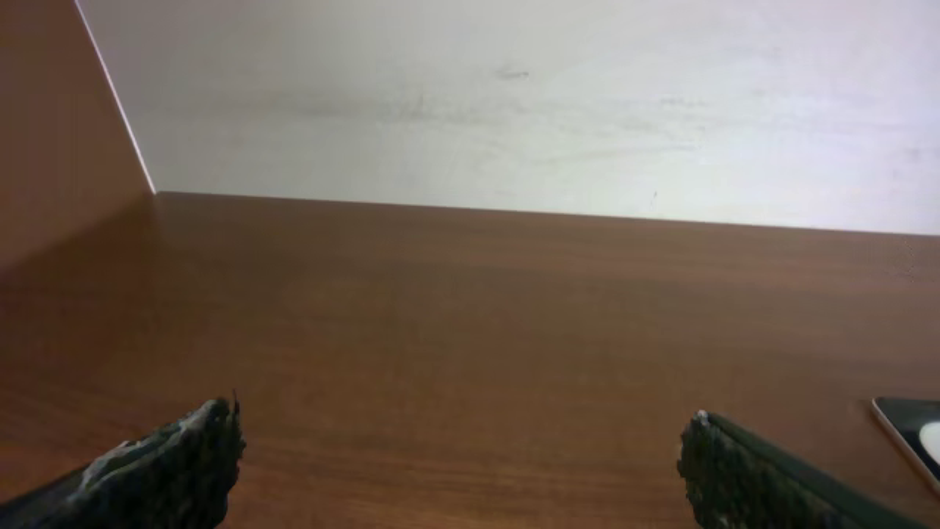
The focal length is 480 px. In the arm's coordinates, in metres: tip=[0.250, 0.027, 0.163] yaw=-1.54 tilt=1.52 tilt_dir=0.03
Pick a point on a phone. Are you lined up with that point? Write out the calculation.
Phone: at (908, 418)
Going straight down, the gripper lands: below the image
Error right in the image ≈ 0.293 m
Error up in the image ≈ 0.162 m
Image right, in the arm's axes = (cos(yaw), sin(yaw)) = (cos(-1.54), sin(-1.54)) = (0.031, -1.000)
Image up, in the arm's axes = (-sin(yaw), cos(yaw)) = (1.000, 0.031)
Move = error right * image right + error up * image up = 0.293 * (0.031, -1.000) + 0.162 * (1.000, 0.031) = (0.171, -0.288) m
Target = tip + move = (0.250, 0.027) + (0.171, -0.288) = (0.421, -0.261) m
Length of the move = sqrt(0.171^2 + (-0.288)^2) = 0.335 m
Lined up (within 0.02 m)? 0.335 >= 0.02, so no
